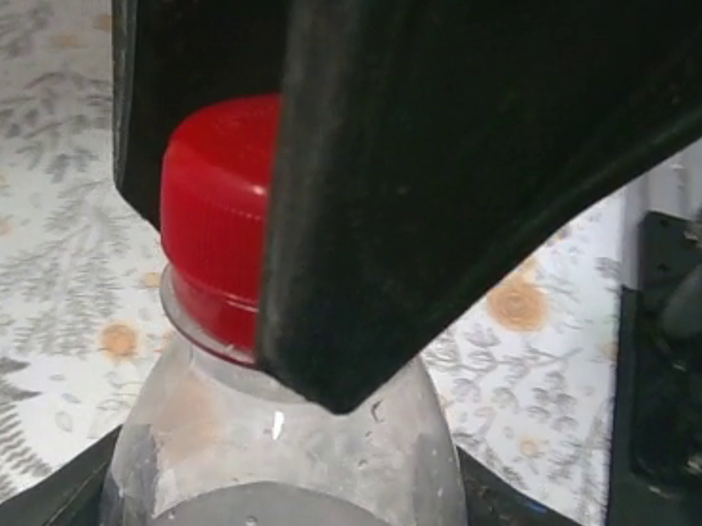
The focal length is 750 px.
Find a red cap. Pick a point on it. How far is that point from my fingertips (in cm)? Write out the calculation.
Where the fingertips would meet: pixel (282, 445), depth ≈ 14.9 cm
Red cap: pixel (218, 163), depth ≈ 7.1 cm
Forward = object depth - fingertip depth = 7.1 - 14.9 = -7.8 cm
Right of the fingertips ≈ -0.5 cm
Down from the fingertips ≈ -3.6 cm
Distance = sqrt(forward^2 + right^2 + down^2) = sqrt((-7.8)^2 + (-0.5)^2 + (-3.6)^2) = 8.6 cm
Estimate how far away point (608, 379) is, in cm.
44.1
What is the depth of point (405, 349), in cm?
6.8
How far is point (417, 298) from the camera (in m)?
0.064
